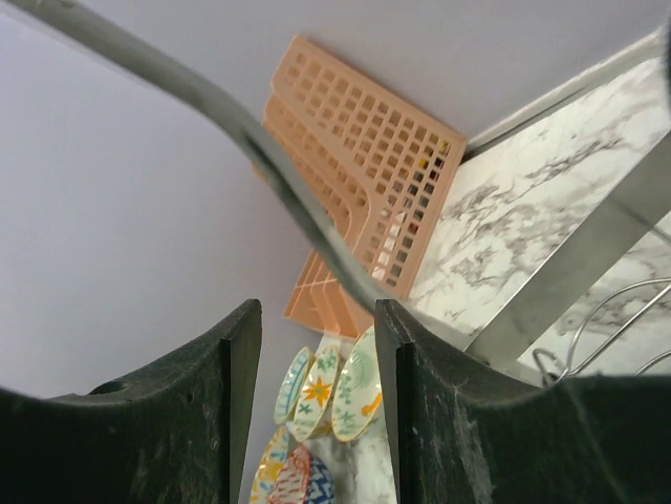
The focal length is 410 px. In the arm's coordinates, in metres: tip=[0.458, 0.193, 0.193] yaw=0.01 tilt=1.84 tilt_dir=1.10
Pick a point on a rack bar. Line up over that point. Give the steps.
Rack bar: at (263, 138)
Going straight down, the gripper lands at: (668, 486)
Error right in the image ≈ 0.034 m (measured in the arm's xy plane; from this camera angle, the point appears left of the landing spot)
Error up in the image ≈ 0.064 m
Image right, in the arm's axes = (cos(yaw), sin(yaw)) = (cos(0.01), sin(0.01)) = (1.000, 0.010)
Image up, in the arm's axes = (-sin(yaw), cos(yaw)) = (-0.010, 1.000)
Move = error right × image right + error up × image up = 0.034 × (1.000, 0.010) + 0.064 × (-0.010, 1.000) = (0.033, 0.064) m
New position = tip + move = (0.458, 0.193) + (0.033, 0.064) = (0.491, 0.257) m
Distance to move = √(0.033² + 0.064²) = 0.072 m
Lined up to begin with (within 0.02 m)? 0.072 ≥ 0.02, so no
